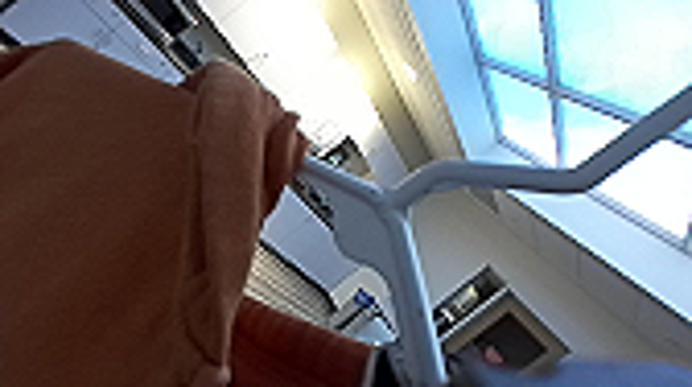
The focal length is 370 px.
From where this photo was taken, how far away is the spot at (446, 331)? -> 150.6 inches
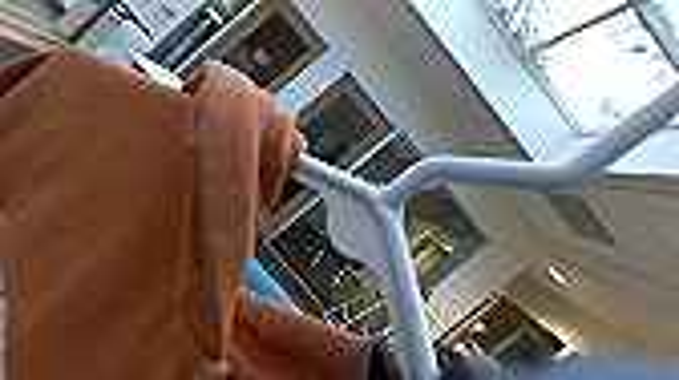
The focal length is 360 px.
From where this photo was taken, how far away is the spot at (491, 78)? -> 130.1 inches
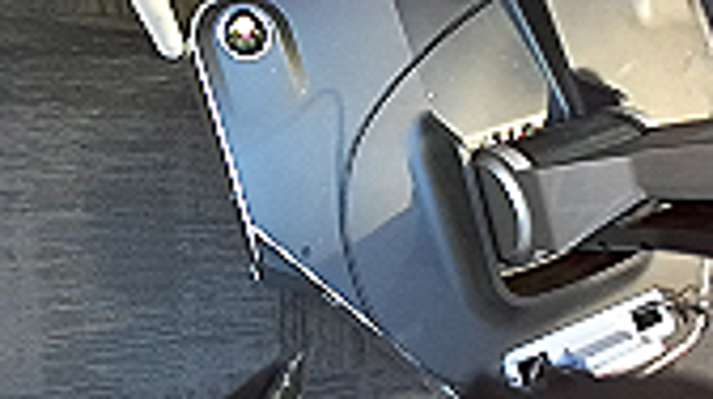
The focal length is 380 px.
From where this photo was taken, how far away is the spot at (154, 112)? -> 24.9 inches
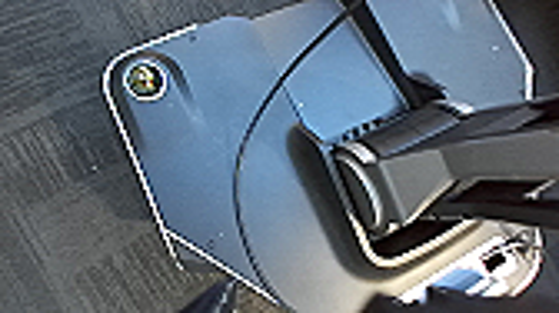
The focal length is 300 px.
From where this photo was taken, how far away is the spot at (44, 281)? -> 23.7 inches
